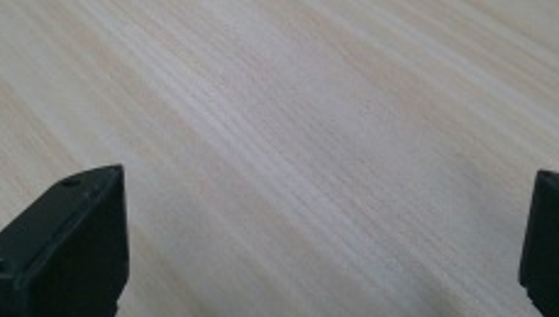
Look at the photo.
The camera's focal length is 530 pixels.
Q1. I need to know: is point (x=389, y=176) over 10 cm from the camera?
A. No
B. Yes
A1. B. Yes

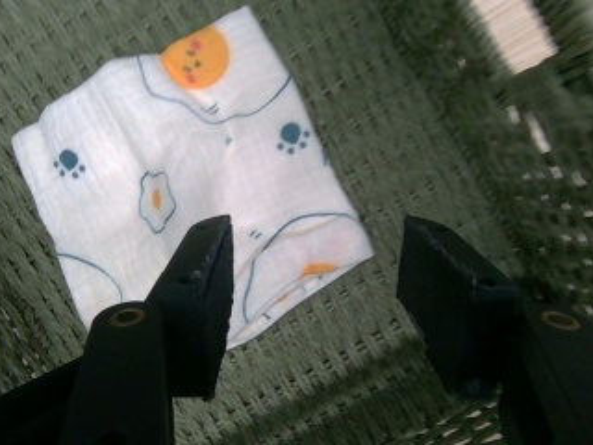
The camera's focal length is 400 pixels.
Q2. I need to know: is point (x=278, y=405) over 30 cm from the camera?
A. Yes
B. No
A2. B. No

